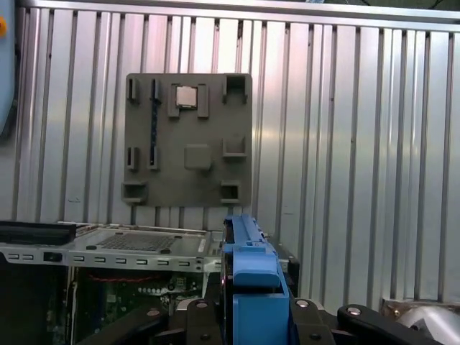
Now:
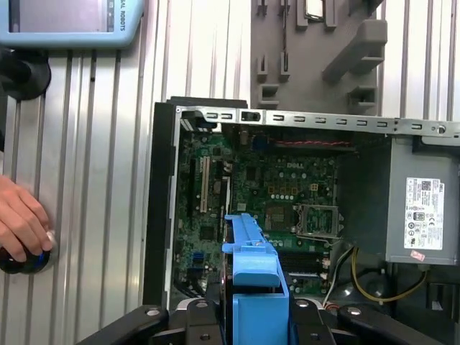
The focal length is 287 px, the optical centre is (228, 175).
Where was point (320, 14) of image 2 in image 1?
[193, 103]
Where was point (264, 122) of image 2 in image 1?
[65, 263]
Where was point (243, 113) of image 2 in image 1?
[45, 254]
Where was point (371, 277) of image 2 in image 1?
out of view
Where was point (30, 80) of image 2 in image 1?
out of view
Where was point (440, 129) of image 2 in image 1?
hidden
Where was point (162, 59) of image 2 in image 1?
[38, 147]
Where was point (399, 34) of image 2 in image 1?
[277, 120]
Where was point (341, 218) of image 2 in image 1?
hidden
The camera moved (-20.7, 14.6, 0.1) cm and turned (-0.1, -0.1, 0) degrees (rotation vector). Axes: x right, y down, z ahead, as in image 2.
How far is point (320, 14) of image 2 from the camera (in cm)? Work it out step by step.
In image 1: (193, 103)
Lens distortion: small
With the camera's turn undone = (193, 103) rotated by (0.1, 0.1, 0) degrees = (193, 102)
Parallax in x = 193 − 320 = -127 px
Pixels from centre = 193 − 228 = -35 px
Depth = (focal length × move right − pixels from centre × move ahead) / parallax = (287 × (-20.7) − (-35) × 0.1) / (-127) = (-5940.9 − (-3.5)) / (-127) = -5937.4 / (-127) = 46.8 cm
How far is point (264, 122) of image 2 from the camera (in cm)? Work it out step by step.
In image 1: (65, 263)
Lens distortion: small
With the camera's turn undone = (65, 263) rotated by (0.1, 0.1, 0) degrees = (66, 262)
Parallax in x = 66 − 264 = -198 px
Pixels from centre = 66 − 228 = -162 px
Depth = (focal length × move right − pixels from centre × move ahead) / parallax = (287 × (-20.7) − (-162) × 0.1) / (-198) = (-5940.9 − (-16.2)) / (-198) = -5924.7 / (-198) = 29.9 cm
